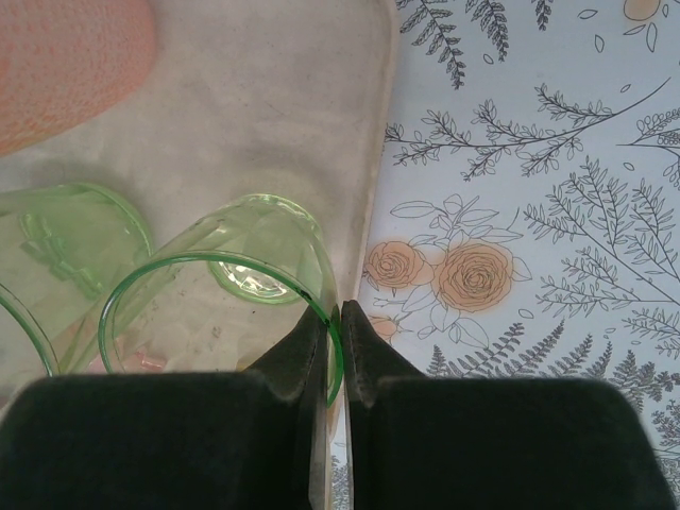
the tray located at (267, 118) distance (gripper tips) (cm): 8.9
